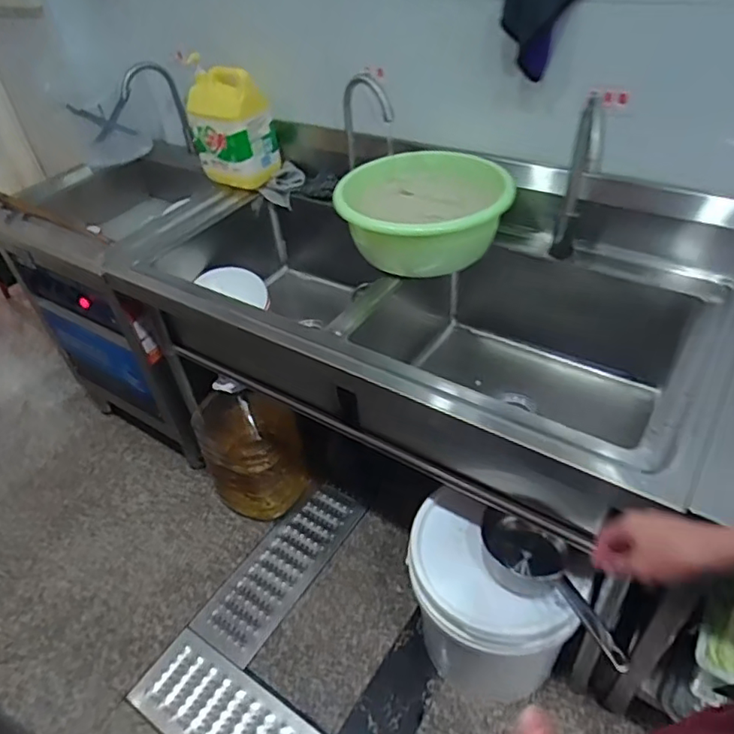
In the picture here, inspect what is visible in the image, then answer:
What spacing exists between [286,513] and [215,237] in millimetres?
809

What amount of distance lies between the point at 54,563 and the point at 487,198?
1.536 meters

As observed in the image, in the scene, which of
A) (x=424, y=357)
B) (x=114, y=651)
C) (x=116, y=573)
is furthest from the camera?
(x=116, y=573)

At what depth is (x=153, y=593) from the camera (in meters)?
1.532

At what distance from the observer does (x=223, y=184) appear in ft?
4.885

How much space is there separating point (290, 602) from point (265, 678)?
0.189 metres

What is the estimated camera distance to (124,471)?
186.5 centimetres

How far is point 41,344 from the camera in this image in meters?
2.330

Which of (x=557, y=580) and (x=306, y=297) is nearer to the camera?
(x=557, y=580)

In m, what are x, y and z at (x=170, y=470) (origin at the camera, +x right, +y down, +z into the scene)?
(-0.635, 0.335, 1.851)

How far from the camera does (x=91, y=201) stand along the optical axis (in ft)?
6.267

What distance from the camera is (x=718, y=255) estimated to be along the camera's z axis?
41.49 inches

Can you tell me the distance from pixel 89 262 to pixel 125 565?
85.0 centimetres

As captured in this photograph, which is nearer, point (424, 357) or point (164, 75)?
point (424, 357)

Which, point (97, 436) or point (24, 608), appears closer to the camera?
point (24, 608)

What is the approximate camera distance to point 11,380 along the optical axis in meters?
2.354

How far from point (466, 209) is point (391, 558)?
93.1 centimetres

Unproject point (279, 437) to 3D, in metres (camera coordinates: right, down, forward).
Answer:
(-0.260, 0.210, 1.709)

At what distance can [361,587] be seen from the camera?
1.486 metres

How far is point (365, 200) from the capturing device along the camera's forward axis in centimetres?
108.4

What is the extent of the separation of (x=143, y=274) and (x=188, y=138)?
2.211ft

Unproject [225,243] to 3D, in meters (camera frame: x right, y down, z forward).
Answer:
(-0.390, -0.342, 1.577)

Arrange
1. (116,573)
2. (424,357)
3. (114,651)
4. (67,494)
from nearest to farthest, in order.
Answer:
(424,357) < (114,651) < (116,573) < (67,494)
